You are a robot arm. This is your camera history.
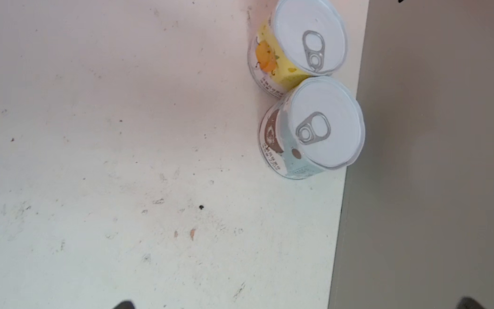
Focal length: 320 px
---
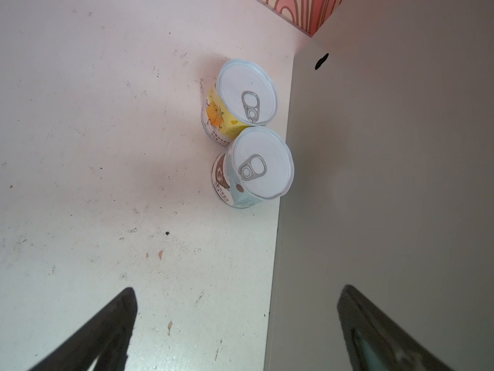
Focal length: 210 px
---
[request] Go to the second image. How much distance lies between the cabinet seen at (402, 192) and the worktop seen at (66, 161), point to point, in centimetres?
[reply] 28.5 centimeters
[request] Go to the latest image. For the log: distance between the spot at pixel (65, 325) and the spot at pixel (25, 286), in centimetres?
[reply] 4.2 centimeters
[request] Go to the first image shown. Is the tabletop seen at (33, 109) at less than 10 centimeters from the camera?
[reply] no
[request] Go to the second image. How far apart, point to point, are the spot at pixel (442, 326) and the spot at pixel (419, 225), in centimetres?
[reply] 5.4 centimeters
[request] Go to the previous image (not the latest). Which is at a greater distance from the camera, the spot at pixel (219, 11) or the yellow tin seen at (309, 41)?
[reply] the spot at pixel (219, 11)
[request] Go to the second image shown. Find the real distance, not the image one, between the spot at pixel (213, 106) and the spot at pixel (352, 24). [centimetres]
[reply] 19.7 centimeters
